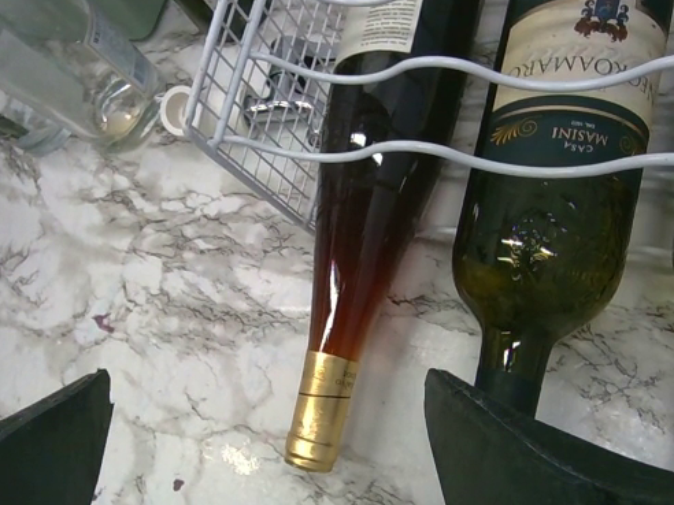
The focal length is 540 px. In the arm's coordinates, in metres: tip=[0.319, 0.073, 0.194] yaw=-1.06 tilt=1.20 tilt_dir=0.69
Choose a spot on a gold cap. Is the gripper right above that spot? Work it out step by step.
Gold cap: at (323, 413)
Spot straight below the gripper: (416, 428)
Error right in the image ≈ -0.038 m
Error up in the image ≈ 0.006 m
Image right, in the arm's axes = (cos(yaw), sin(yaw)) = (cos(-1.06), sin(-1.06)) = (0.489, -0.872)
Image up, in the arm's axes = (-sin(yaw), cos(yaw)) = (0.872, 0.489)
Move = error right × image right + error up × image up = -0.038 × (0.489, -0.872) + 0.006 × (0.872, 0.489) = (-0.013, 0.036) m
Target = tip + move = (0.319, 0.073) + (-0.013, 0.036) = (0.306, 0.109) m
Length of the move = √((-0.013)² + 0.036²) = 0.038 m
Lined up (within 0.02 m)? 0.038 ≥ 0.02, so no
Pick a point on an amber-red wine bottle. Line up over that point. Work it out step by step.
Amber-red wine bottle: at (371, 244)
Spot straight below the gripper: (416, 428)
Error right in the image ≈ -0.001 m
Error up in the image ≈ 0.090 m
Image right, in the arm's axes = (cos(yaw), sin(yaw)) = (cos(-1.06), sin(-1.06)) = (0.489, -0.872)
Image up, in the arm's axes = (-sin(yaw), cos(yaw)) = (0.872, 0.489)
Move = error right × image right + error up × image up = -0.001 × (0.489, -0.872) + 0.090 × (0.872, 0.489) = (0.078, 0.045) m
Target = tip + move = (0.319, 0.073) + (0.078, 0.045) = (0.397, 0.118) m
Length of the move = √(0.078² + 0.045²) = 0.090 m
Lined up before moving (within 0.02 m)? 0.090 ≥ 0.02, so no
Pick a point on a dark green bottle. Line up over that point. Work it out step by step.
Dark green bottle: at (550, 215)
Spot straight below the gripper: (416, 428)
Error right in the image ≈ 0.082 m
Error up in the image ≈ 0.079 m
Image right, in the arm's axes = (cos(yaw), sin(yaw)) = (cos(-1.06), sin(-1.06)) = (0.489, -0.872)
Image up, in the arm's axes = (-sin(yaw), cos(yaw)) = (0.872, 0.489)
Move = error right × image right + error up × image up = 0.082 × (0.489, -0.872) + 0.079 × (0.872, 0.489) = (0.109, -0.033) m
Target = tip + move = (0.319, 0.073) + (0.109, -0.033) = (0.428, 0.040) m
Length of the move = √(0.109² + (-0.033)²) = 0.114 m
Lined up before moving (within 0.02 m)? 0.114 ≥ 0.02, so no
